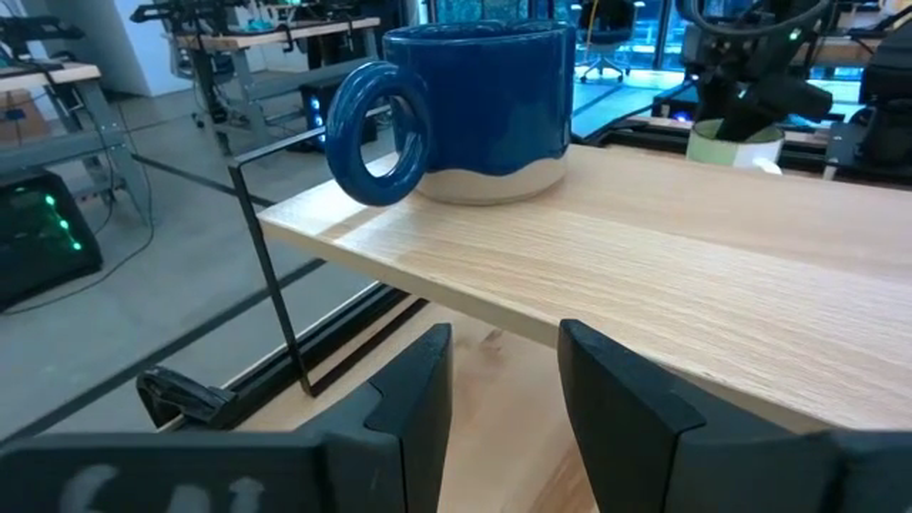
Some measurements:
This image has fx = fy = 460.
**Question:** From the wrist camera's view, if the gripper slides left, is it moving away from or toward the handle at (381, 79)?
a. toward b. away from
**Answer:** a

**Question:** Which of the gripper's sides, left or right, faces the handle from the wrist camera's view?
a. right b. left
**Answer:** b

